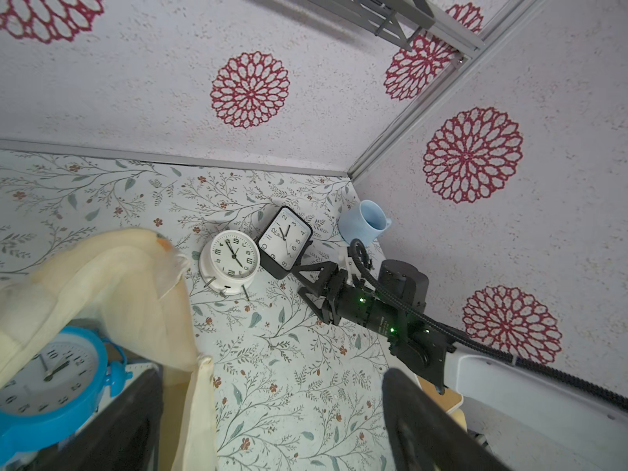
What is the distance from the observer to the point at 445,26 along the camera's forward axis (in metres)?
0.546

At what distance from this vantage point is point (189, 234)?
1.600 feet

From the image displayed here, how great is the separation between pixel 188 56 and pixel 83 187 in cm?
28.4

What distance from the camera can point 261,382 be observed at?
44.7 cm

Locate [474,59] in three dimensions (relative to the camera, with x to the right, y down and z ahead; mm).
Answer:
(361, -380, 662)

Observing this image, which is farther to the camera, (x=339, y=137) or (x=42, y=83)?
(x=339, y=137)

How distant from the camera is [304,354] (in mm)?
513

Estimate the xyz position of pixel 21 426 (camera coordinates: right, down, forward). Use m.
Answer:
(-0.258, 0.159, 0.198)

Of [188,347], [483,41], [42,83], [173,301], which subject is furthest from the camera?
[483,41]

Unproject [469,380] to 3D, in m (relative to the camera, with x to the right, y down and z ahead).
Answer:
(0.188, 0.167, 0.358)

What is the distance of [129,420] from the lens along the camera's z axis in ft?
0.215

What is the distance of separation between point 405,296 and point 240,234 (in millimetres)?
304

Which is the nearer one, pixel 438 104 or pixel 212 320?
pixel 212 320

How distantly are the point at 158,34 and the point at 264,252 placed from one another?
0.374 m

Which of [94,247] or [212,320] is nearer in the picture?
[94,247]

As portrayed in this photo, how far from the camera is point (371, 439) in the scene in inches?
20.33

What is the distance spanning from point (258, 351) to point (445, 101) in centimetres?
72.0

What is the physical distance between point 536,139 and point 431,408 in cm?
70.9

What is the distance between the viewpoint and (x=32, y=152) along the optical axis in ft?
1.299

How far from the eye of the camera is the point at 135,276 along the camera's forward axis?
244 mm

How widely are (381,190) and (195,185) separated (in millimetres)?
581

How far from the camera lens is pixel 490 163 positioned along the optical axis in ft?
2.187

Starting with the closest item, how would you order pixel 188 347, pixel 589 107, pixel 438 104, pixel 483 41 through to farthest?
1. pixel 188 347
2. pixel 589 107
3. pixel 483 41
4. pixel 438 104
